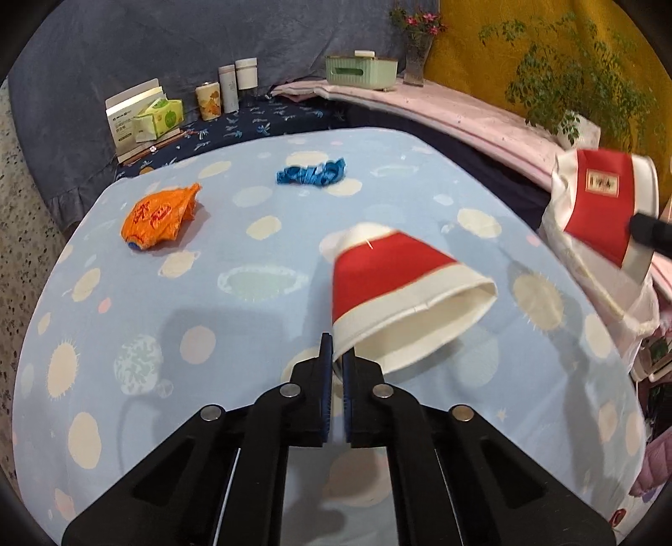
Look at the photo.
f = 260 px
Q: Depth difference? the scrunched blue scrap at pixel (311, 174) vs. the red-and-white paper bowl at pixel (399, 286). Use inches. Digits only.
A: 6.5
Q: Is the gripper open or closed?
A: The gripper is nearly closed, with its fingertips close together.
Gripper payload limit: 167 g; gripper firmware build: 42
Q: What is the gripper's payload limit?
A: The gripper's payload limit is 167 g.
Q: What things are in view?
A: There are two red-and-white paper cups or bowls, a crumpled orange wrapper, a scrunched blue wrapper, a green box, some containers, flowers and a leafy plant.
Q: Who's closer to the camera, the pale blue spotted tablecloth at pixel (139, 319) or point (424, 127)?
A: pale blue spotted tablecloth at pixel (139, 319)
Q: How far from the camera would you say the crumpled orange plastic wrapper at pixel (162, 216) is in inches? Digits only.
A: 8.7
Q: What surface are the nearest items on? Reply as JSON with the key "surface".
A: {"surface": "table covered with a pale blue spotted cloth"}
